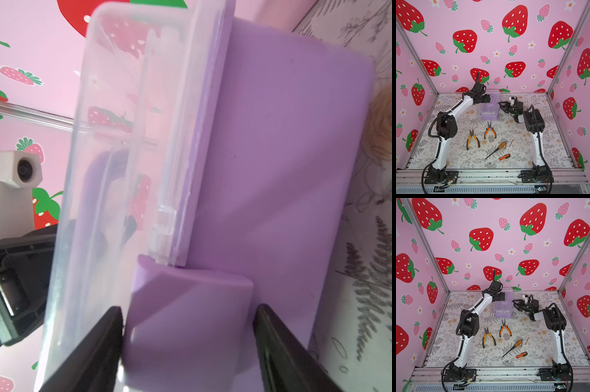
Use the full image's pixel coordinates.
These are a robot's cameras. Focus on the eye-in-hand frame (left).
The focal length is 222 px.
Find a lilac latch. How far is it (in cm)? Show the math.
Location: (192, 290)
Edges: (126, 321), (240, 343)
Size in pixels = sqrt((240 - 126)^2 + (343 - 321)^2) = 116 px
Real size: about 4.3 cm
Depth = focal length * real size / size in pixels = 222 * 4.3 / 116 = 8.2 cm
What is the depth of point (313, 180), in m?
0.087
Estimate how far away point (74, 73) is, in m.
0.456
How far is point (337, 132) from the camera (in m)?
0.087
